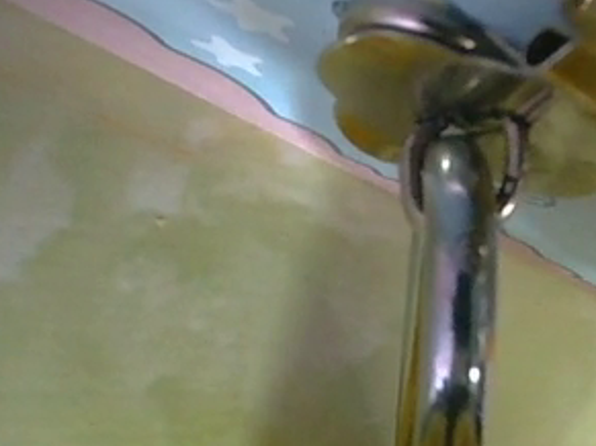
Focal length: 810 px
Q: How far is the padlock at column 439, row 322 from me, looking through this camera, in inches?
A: About 2.2 in.
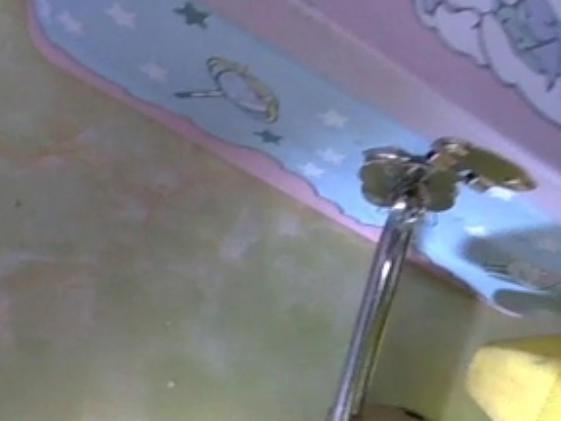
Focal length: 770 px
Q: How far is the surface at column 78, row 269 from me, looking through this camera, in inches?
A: About 6.7 in.
